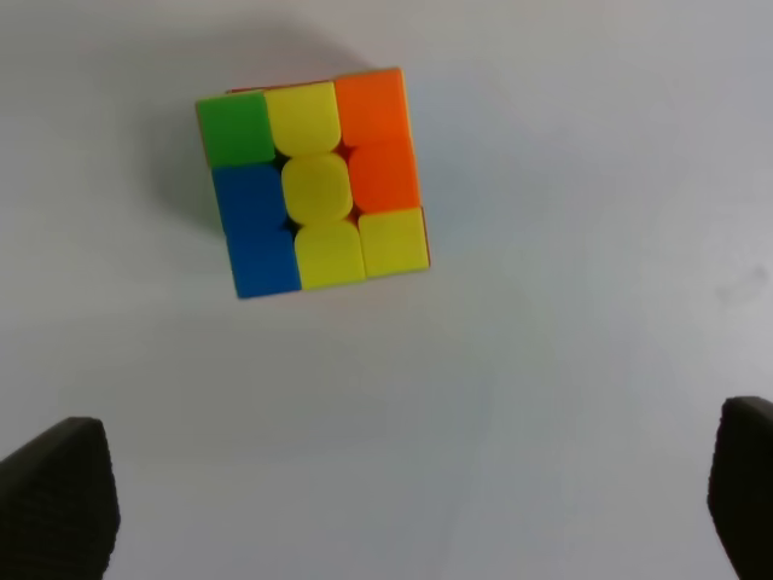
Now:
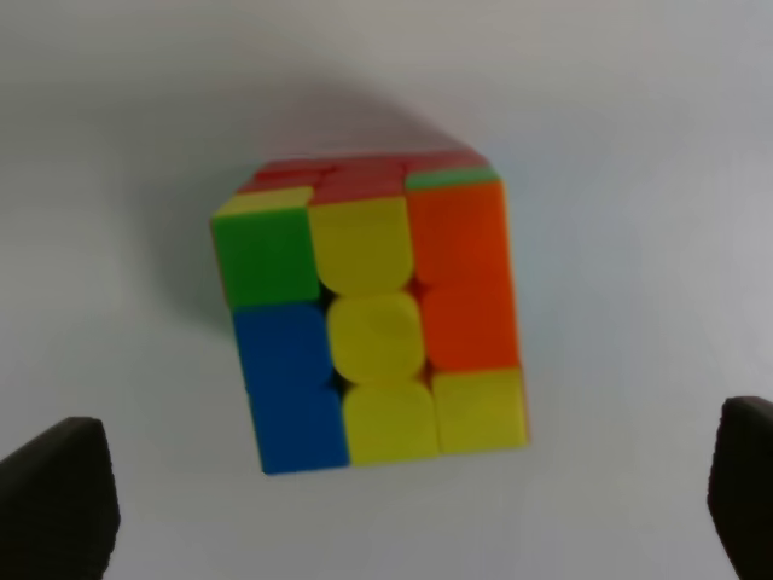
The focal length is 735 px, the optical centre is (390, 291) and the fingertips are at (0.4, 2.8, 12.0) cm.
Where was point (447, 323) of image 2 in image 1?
[367, 176]
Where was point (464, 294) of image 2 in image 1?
[377, 153]
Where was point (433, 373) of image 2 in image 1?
[359, 215]
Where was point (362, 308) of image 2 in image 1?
[306, 166]
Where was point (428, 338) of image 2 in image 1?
[354, 188]
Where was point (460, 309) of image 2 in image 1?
[376, 165]
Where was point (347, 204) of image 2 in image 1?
[292, 89]
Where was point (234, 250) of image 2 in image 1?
[213, 125]
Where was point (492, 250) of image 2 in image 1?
[395, 120]
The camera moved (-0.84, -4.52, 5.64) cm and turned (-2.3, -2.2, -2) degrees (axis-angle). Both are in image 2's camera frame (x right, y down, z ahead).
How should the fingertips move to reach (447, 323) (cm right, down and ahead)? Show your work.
Same point in image 1: (367, 176)
Lens distortion: small
Without the rotation = (367, 176) rotated by (2.3, 2.2, 2) degrees = (400, 145)
Shift in y = 145 − 323 = -178 px
Pixels from centre = 145 − 291 = -146 px
Depth = (focal length × move down − pixels from centre × move ahead) ÷ shift = (735 × (-4.52) − (-146) × 5.64) ÷ (-178) = (-3322.2 − (-823.44)) ÷ (-178) = -2498.76 ÷ (-178) = 14.0 cm
Right of the camera = (x − centre x) × depth ÷ focal length = (447 − 390) × 14.0 ÷ 735 = 1.1 cm
Down from the camera = (y − centre y) × depth ÷ focal length = (323 − 291) × 14.0 ÷ 735 = 0.6 cm
From the fingertips = (right, down, depth) − fingertips = (1.1, 0.6, 14.0) − (0.4, 2.8, 12.0) = (0.7, -2.2, 2.0) cm
Between the fingers? no
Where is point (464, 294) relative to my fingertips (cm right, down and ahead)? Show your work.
Same point in image 1: (377, 153)
Lens distortion: small
Without the rotation = (377, 153) rotated by (2.3, 2.2, 2) degrees = (411, 122)
Shift in y = 122 − 294 = -172 px
Pixels from centre = 122 − 291 = -169 px
Depth = (focal length × move down − pixels from centre × move ahead) ÷ shift = (735 × (-4.52) − (-169) × 5.64) ÷ (-172) = (-3322.2 − (-953.16)) ÷ (-172) = -2369.04 ÷ (-172) = 13.8 cm
Right of the camera = (x − centre x) × depth ÷ focal length = (464 − 390) × 13.8 ÷ 735 = 1.4 cm
Down from the camera = (y − centre y) × depth ÷ focal length = (294 − 291) × 13.8 ÷ 735 = 0.1 cm
From the fingertips = (right, down, depth) − fingertips = (1.4, 0.1, 13.8) − (0.4, 2.8, 12.0) = (1.0, -2.7, 1.8) cm
Between the fingers? no
